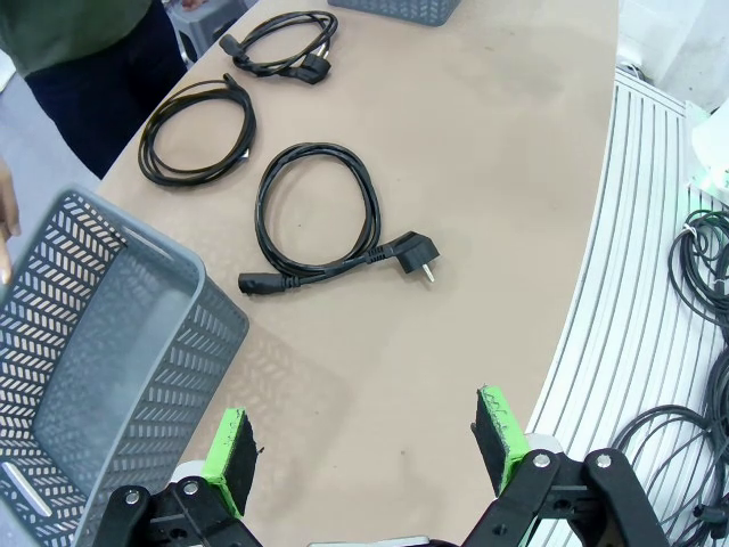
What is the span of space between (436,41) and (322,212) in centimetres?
31.6

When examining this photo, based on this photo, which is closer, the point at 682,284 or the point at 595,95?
the point at 595,95

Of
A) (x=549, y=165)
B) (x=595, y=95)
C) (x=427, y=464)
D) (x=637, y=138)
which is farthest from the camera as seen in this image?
(x=637, y=138)

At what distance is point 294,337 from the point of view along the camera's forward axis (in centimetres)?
39.2

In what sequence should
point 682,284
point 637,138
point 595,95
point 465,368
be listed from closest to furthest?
point 465,368 → point 595,95 → point 682,284 → point 637,138

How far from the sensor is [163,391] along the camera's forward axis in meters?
0.289

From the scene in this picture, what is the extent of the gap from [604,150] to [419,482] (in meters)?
0.436

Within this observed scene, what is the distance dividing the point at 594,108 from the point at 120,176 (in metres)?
0.646

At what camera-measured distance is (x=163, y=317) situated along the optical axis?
0.407 metres

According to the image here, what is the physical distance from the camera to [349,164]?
44.4 centimetres

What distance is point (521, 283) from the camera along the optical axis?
1.290 ft

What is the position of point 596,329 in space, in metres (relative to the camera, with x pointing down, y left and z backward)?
(0.072, -0.327, -0.516)

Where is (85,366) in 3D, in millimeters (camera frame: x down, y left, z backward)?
(101, 321, -393)

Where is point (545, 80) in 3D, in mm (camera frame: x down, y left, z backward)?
(-271, -247, -481)

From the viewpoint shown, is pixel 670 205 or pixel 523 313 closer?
pixel 523 313

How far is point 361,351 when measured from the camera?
0.383m

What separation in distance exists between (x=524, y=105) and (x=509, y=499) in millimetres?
504

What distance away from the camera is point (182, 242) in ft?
1.438

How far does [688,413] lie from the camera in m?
0.446

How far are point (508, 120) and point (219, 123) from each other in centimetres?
36.9

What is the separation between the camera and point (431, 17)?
513 millimetres

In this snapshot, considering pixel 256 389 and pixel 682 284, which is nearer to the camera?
pixel 256 389

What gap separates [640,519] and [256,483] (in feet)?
1.164
